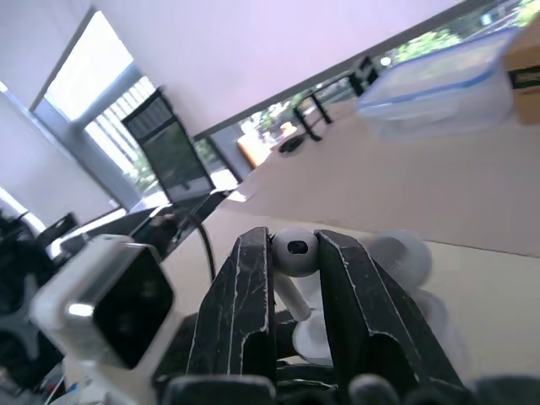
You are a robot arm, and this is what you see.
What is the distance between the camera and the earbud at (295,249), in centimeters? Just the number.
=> 9.2
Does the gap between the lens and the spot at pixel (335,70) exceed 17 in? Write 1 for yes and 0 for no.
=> 1
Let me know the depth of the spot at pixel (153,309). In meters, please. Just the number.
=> 0.142
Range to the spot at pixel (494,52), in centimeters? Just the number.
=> 37.3
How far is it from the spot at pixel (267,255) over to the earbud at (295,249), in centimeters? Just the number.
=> 1.6
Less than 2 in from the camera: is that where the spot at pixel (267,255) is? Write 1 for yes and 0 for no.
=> 0
